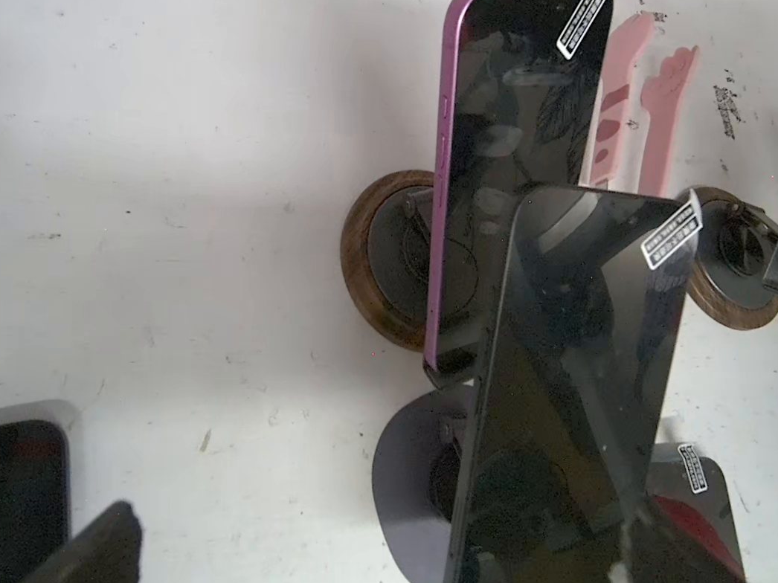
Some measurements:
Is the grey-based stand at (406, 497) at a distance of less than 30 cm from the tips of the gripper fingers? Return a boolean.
true
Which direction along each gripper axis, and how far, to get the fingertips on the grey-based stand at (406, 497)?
right by 1.5 cm / down by 11.3 cm / forward by 9.2 cm
